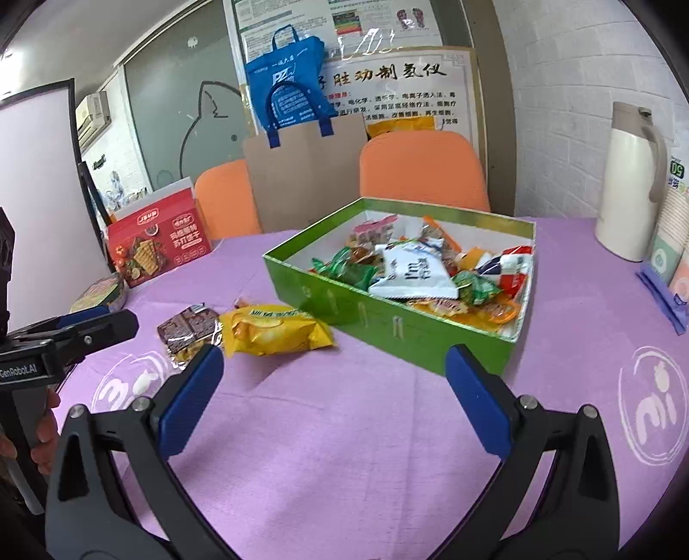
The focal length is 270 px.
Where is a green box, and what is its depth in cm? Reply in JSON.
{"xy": [417, 337], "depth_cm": 19.6}
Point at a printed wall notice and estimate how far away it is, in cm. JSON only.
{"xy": [410, 84], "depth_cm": 77.2}
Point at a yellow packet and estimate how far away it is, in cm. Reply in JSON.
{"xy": [254, 329], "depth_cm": 22.3}
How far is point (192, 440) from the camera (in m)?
0.180
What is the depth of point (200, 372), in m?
0.085
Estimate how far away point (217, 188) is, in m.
0.933
